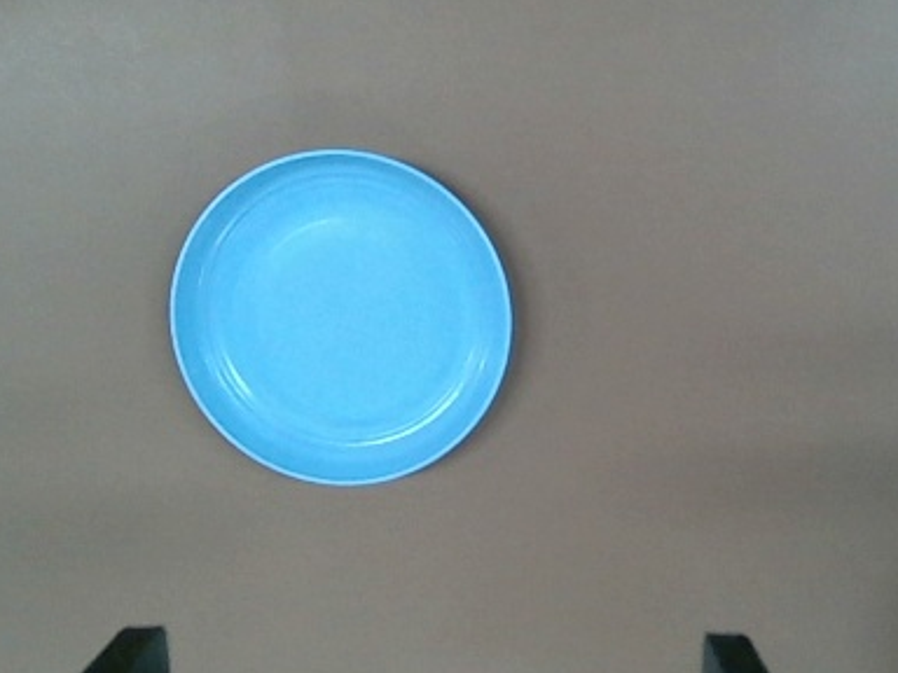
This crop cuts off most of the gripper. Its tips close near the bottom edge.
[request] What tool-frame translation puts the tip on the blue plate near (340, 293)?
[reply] 84 mm to the left, 35 mm up and 387 mm forward from the fingertips.
